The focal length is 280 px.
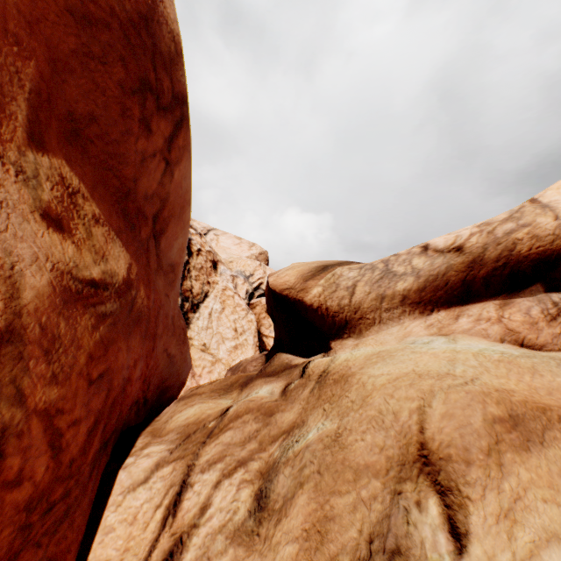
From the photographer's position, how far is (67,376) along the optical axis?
2.99 meters

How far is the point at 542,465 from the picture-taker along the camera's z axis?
240 cm

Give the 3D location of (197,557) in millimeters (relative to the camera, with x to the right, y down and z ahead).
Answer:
(-871, 2908, 2949)

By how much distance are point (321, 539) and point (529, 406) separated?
241 centimetres

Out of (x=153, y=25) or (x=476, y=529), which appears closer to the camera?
(x=476, y=529)

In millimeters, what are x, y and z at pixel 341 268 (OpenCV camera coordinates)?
(1240, -241, 5711)

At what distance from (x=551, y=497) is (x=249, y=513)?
2.80m

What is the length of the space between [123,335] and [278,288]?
2856 mm

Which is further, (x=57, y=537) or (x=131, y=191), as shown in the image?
(x=131, y=191)

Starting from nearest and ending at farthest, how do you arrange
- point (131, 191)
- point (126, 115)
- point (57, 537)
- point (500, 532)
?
point (500, 532) → point (57, 537) → point (126, 115) → point (131, 191)

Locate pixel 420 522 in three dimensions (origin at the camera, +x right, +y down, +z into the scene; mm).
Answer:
(1184, 2052, 2375)

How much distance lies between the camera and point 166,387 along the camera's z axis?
307 inches

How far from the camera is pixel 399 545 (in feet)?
7.72

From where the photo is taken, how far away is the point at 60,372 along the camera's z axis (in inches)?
115

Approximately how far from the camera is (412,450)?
2.75 m

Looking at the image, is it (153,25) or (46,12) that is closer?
(46,12)

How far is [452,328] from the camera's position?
14.9 feet

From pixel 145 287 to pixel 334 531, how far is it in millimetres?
4362

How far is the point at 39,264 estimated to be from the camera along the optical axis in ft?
8.80

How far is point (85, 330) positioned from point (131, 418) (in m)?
2.81

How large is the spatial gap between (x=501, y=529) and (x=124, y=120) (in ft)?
20.6

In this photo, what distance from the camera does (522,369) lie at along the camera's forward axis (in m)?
3.34

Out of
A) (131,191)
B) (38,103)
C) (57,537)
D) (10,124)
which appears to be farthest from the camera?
(131,191)
